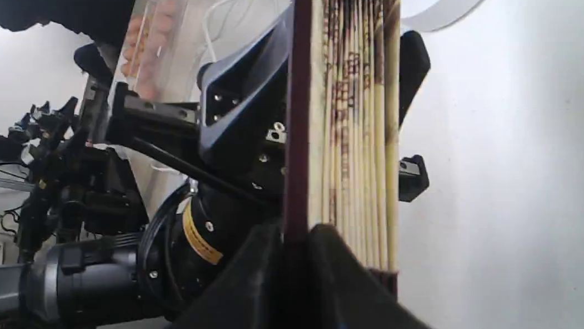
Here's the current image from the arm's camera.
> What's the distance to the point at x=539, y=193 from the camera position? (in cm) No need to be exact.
31 cm
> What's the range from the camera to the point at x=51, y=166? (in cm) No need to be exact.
124 cm
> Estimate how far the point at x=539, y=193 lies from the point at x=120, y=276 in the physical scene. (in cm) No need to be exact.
26 cm
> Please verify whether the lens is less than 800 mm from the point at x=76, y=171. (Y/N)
N
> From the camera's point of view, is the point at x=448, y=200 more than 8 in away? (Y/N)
Y
